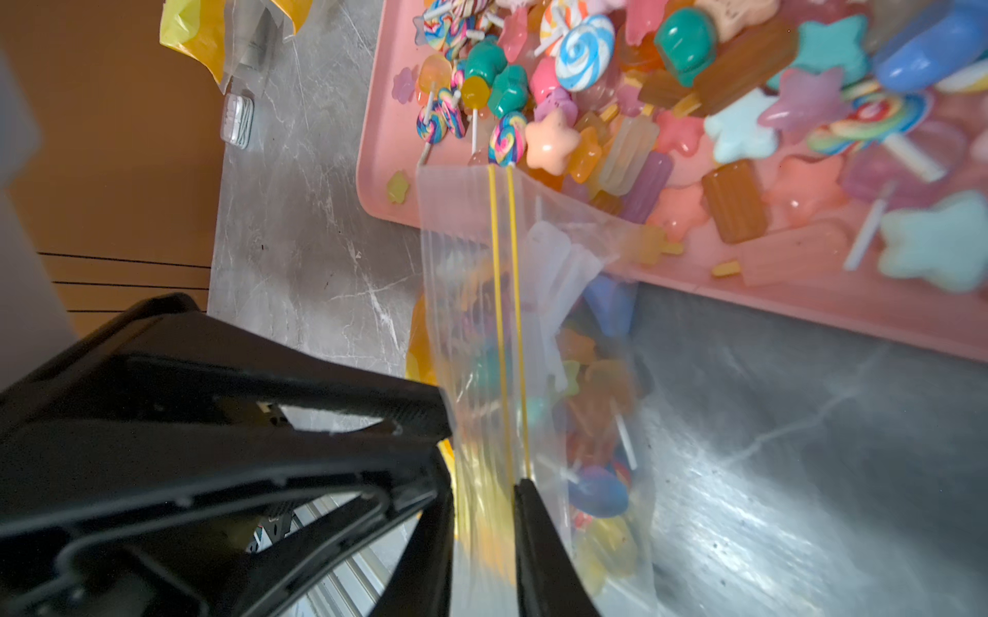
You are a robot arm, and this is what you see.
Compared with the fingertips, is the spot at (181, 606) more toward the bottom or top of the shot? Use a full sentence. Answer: The spot at (181, 606) is closer to the bottom edge than the fingertips.
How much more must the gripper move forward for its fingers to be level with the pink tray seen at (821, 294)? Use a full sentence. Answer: The forward distance from the fingertips along the gripper's pointing direction to the pink tray seen at (821, 294) is 3.9 centimetres.
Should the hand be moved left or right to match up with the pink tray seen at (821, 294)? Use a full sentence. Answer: With the gripper as reference, the pink tray seen at (821, 294) sits to the right.
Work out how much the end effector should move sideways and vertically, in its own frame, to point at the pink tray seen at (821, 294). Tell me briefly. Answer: Move 10.9 centimetres right and 4.0 centimetres up.
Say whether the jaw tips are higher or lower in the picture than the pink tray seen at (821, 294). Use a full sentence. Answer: The jaw tips are lower in the picture.
